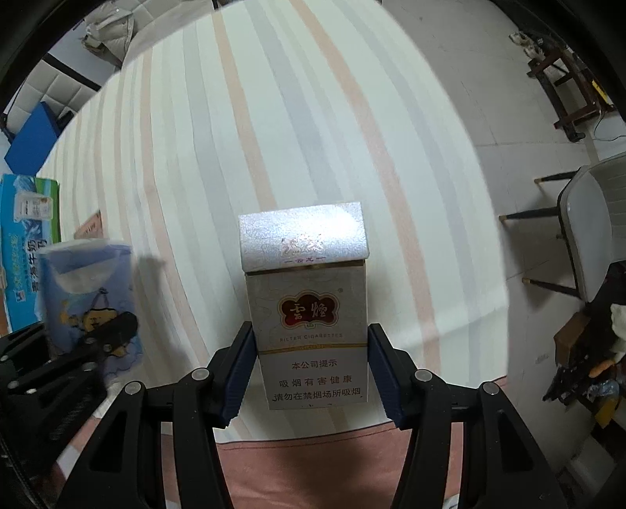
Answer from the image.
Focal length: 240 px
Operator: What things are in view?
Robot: A cigarette box, black gripper jaws, a striped tablecloth on a table, a blue packet with a cartoon on it, a blue and green package, and chairs.
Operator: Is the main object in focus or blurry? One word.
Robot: Focused
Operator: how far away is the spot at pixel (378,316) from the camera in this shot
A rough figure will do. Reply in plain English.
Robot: I'd say 0.15 m.
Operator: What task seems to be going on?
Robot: Gripping a cigarette box
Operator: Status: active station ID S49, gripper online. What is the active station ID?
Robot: Station S49
